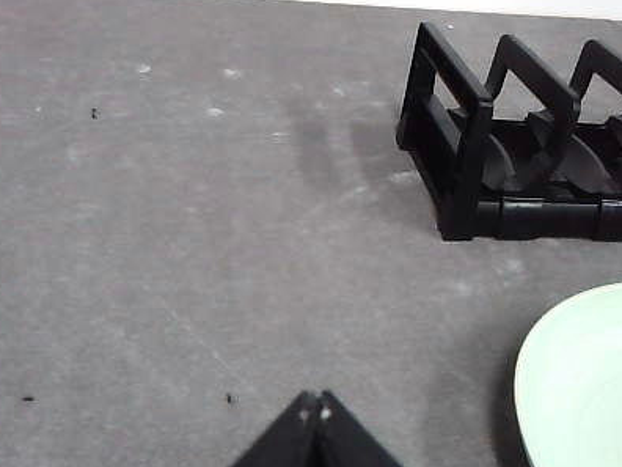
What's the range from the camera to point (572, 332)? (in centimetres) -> 29.3 centimetres
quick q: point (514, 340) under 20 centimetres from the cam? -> no
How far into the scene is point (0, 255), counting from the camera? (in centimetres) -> 32.4 centimetres
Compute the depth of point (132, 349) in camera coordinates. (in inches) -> 11.2 inches
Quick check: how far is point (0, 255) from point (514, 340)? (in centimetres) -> 23.4 centimetres
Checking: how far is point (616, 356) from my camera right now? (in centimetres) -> 29.6 centimetres
